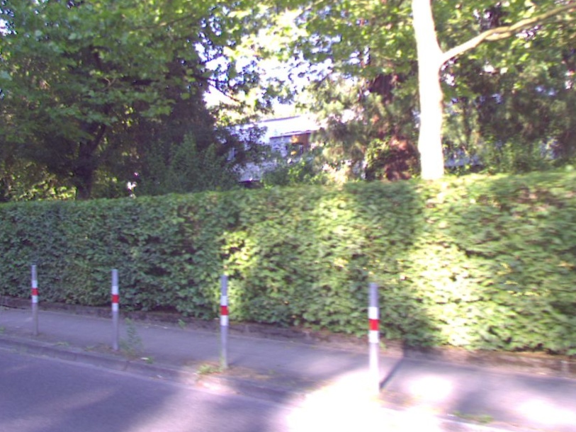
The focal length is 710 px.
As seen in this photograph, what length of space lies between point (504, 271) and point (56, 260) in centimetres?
776

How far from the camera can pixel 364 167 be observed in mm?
28381

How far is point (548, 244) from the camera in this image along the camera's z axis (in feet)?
24.7

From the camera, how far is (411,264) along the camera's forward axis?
305 inches

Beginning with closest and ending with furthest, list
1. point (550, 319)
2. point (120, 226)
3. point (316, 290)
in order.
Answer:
point (550, 319) < point (316, 290) < point (120, 226)

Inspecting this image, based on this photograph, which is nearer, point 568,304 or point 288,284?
point 568,304

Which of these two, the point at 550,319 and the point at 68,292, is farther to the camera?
the point at 68,292

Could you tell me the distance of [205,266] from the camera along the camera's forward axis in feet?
31.7

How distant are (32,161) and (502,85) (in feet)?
53.1

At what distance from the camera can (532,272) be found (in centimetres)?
696

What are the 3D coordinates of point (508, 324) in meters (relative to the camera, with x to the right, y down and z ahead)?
(2.15, 1.03, 7.09)

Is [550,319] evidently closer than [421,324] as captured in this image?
Yes

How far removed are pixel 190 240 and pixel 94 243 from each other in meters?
2.98

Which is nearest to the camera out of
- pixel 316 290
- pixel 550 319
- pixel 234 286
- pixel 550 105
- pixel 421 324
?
pixel 550 319

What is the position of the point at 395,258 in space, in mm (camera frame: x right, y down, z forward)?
(1176, 453, 7893)

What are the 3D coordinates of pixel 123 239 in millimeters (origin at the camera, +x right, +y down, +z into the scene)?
(-2518, 339, 10656)

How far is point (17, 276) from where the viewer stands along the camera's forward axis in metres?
12.7

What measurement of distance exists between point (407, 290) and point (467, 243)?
34.3 inches

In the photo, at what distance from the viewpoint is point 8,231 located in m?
12.8

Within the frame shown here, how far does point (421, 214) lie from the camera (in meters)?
7.78

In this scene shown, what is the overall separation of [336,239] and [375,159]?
15.8m

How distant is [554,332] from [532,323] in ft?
0.67

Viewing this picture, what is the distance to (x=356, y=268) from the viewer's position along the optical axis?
821cm
